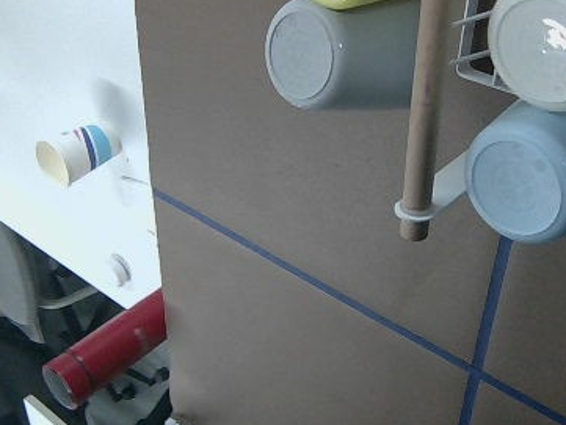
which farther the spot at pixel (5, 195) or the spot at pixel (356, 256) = spot at pixel (5, 195)
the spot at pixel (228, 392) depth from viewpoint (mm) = 918
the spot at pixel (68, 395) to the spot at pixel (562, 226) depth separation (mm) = 626
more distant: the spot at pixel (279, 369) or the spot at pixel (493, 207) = spot at pixel (279, 369)
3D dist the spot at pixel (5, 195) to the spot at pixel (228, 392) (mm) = 661
